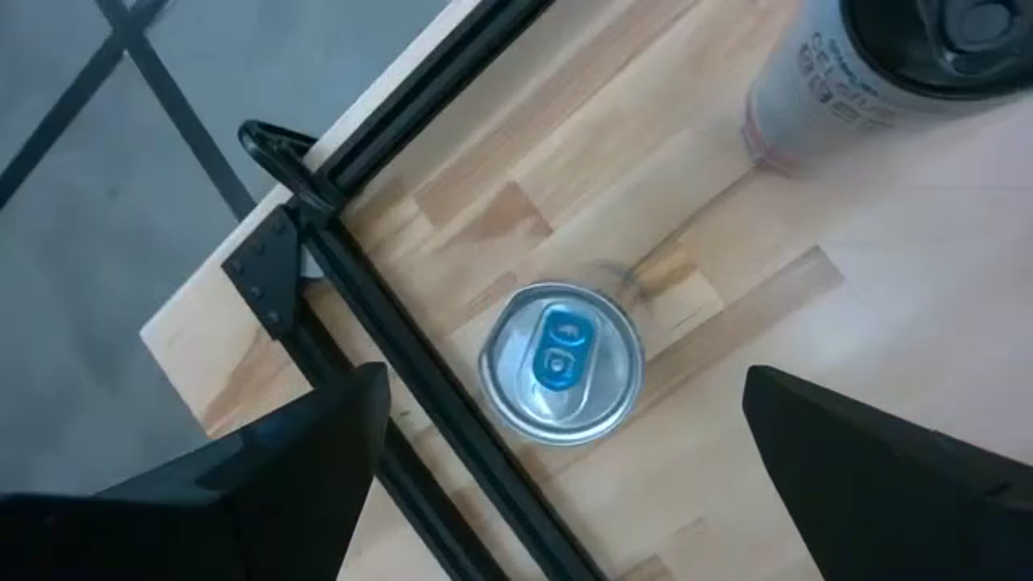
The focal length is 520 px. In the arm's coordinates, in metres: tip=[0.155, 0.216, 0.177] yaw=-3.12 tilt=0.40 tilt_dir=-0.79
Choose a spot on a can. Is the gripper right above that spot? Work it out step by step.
Can: at (560, 363)
Going straight down, the gripper lands at: (603, 348)
Gap right in the image ≈ -0.012 m
Gap up in the image ≈ -0.006 m
Image right, in the arm's axes = (cos(yaw), sin(yaw)) = (cos(-3.12), sin(-3.12)) = (-1.000, -0.022)
Image up, in the arm's axes = (-sin(yaw), cos(yaw)) = (0.022, -1.000)
Move = gap right * image right + gap up * image up = -0.012 * (-1.000, -0.022) + (-0.006) * (0.022, -1.000) = (0.012, 0.006) m
Target = tip + move = (0.155, 0.216) + (0.012, 0.006) = (0.167, 0.222) m
Length of the move = sqrt(0.012^2 + 0.006^2) = 0.013 m
Lined up (within 0.02 m)? 0.013 < 0.02, so yes
